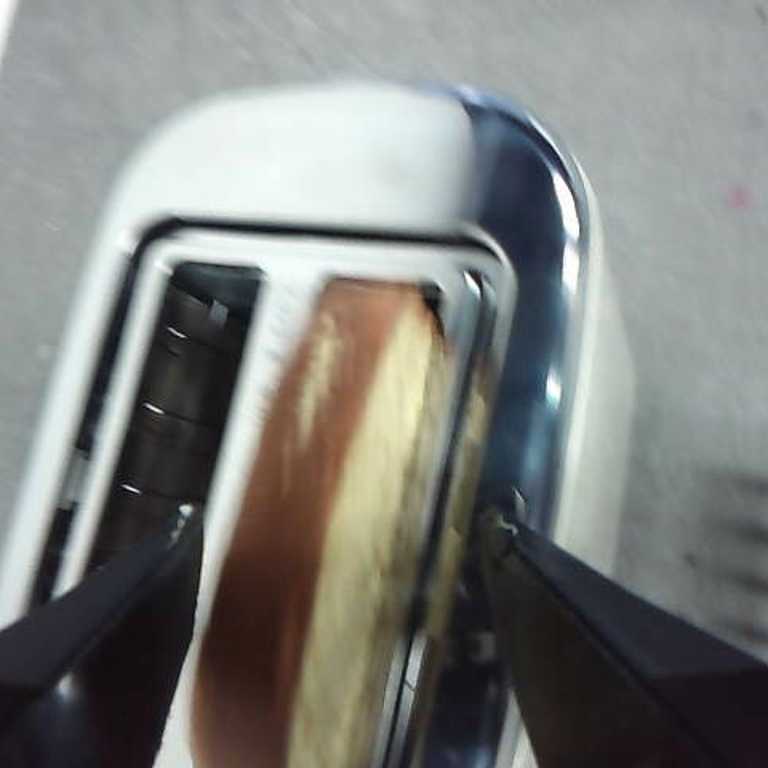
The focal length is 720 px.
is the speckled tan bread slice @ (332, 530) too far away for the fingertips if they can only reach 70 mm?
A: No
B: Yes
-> A
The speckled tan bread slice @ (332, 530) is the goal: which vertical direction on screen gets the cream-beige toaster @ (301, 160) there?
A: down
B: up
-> A
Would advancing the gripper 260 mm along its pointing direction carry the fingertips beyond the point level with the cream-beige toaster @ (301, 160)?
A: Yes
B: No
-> A
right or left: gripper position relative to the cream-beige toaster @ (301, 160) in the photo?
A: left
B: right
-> B
